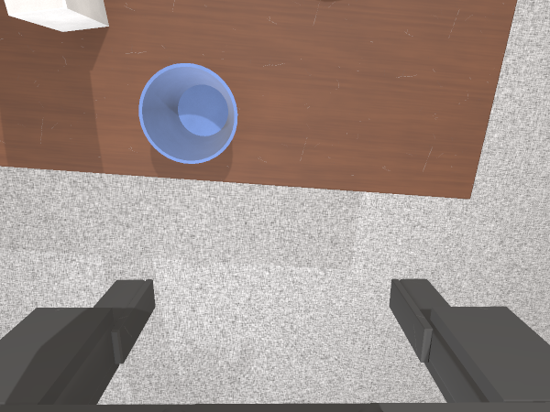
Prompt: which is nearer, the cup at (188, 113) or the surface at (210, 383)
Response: the cup at (188, 113)

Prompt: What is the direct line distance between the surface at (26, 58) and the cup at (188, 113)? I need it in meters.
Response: approximately 0.18 metres

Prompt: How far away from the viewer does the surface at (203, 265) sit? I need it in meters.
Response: approximately 1.46 metres

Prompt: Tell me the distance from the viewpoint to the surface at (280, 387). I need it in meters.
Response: approximately 1.64 metres

